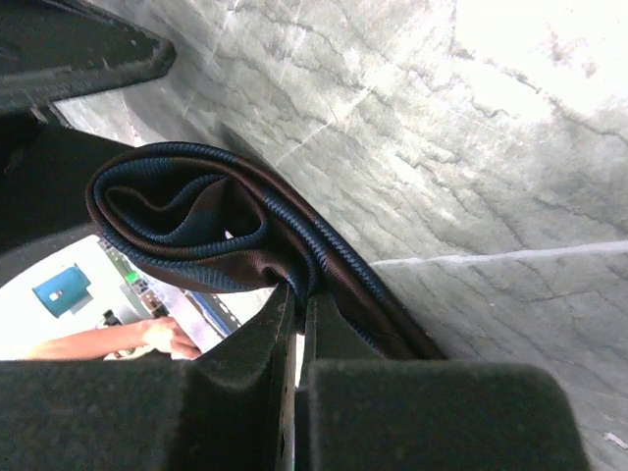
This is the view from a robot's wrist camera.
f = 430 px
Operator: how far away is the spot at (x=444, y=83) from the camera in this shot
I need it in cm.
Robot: Its depth is about 6.9 centimetres.
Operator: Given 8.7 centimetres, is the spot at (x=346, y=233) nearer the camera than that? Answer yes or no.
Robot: no
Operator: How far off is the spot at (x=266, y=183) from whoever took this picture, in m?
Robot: About 0.134 metres from the camera.
